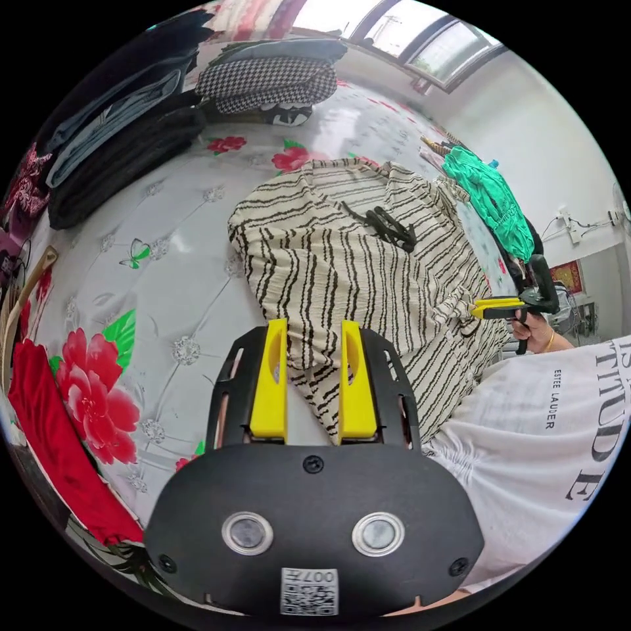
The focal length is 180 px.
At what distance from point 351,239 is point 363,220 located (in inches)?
2.83

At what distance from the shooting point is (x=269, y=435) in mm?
61

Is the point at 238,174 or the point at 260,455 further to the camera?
the point at 238,174

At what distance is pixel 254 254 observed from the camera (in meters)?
0.219

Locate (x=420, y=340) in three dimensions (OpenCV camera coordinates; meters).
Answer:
(0.182, 0.033, 0.302)

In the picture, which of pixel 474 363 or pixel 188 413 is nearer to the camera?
pixel 188 413

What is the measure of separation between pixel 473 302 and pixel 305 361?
440 millimetres

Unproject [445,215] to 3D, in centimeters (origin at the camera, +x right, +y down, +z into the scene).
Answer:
(36.9, -30.7, 41.2)

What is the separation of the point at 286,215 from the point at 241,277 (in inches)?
4.76

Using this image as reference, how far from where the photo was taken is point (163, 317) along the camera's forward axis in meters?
0.185

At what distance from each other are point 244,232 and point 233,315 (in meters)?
0.110

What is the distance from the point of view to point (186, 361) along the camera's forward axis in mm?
188

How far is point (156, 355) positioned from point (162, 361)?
0.040 ft

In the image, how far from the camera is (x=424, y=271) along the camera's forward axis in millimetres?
312

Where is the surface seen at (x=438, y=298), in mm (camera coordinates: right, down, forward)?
(234, -46, 321)

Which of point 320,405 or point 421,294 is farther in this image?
point 421,294

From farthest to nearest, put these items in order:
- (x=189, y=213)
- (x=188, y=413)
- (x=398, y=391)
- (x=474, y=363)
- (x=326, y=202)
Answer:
(x=474, y=363) → (x=326, y=202) → (x=189, y=213) → (x=188, y=413) → (x=398, y=391)

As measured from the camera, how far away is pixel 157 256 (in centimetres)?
19.0

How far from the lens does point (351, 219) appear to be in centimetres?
29.5

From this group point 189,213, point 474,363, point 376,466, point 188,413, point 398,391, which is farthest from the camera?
point 474,363

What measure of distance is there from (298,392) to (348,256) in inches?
7.79

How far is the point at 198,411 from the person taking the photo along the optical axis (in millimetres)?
182

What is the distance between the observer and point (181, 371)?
18.3cm
